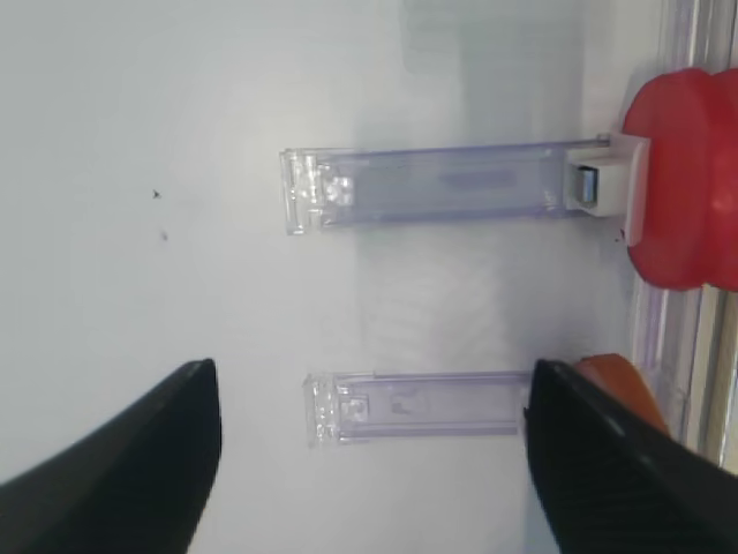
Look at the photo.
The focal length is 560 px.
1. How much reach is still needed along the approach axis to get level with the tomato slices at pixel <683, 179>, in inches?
3.2in
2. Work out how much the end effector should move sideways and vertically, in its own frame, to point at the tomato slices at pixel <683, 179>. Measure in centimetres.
10.4cm right / 2.3cm up
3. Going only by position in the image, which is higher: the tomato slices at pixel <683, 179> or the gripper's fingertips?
the tomato slices at pixel <683, 179>
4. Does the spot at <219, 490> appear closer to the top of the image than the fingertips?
no
